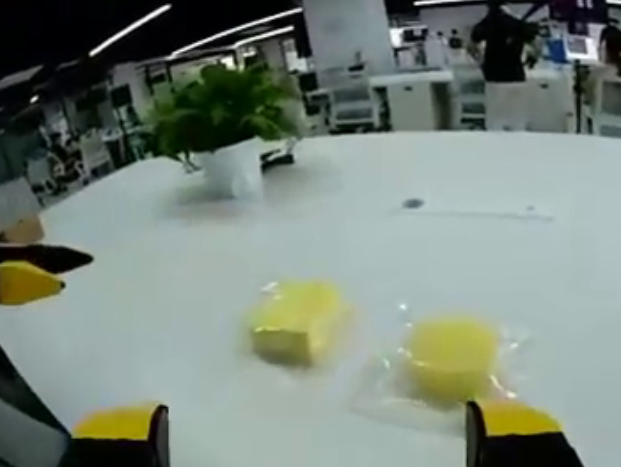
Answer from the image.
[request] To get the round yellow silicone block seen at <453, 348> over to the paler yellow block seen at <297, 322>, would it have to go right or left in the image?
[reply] Left
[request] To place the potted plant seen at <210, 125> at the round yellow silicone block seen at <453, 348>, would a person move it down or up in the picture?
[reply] Down
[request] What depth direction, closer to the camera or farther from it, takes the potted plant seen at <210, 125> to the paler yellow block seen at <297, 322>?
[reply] Closer
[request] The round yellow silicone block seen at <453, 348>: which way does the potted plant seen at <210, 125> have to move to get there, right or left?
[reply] Right
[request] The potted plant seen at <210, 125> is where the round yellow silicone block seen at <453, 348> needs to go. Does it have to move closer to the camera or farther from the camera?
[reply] Farther
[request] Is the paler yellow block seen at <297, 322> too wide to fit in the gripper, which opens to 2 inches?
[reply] Yes
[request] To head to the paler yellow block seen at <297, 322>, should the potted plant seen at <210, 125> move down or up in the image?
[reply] Down
